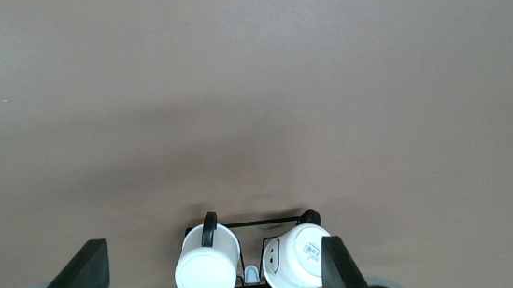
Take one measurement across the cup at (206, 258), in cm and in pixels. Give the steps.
Real size ≈ 7.7 cm
Edge pixels: (182, 252), (235, 267)
Size in pixels = sqrt((235 - 182)^2 + (267 - 252)^2) = 55 px
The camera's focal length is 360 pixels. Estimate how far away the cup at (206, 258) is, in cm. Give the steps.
Distance from the camera = focal length * real size / size in pixels = 360 * 7.7 / 55 = 50.4 cm
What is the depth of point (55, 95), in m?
0.610
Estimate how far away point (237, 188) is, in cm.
63.6
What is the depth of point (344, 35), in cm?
58.9
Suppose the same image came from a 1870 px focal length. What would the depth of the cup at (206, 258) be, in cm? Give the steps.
Distance from the camera = focal length * real size / size in pixels = 1870 * 7.7 / 55 = 261.8 cm
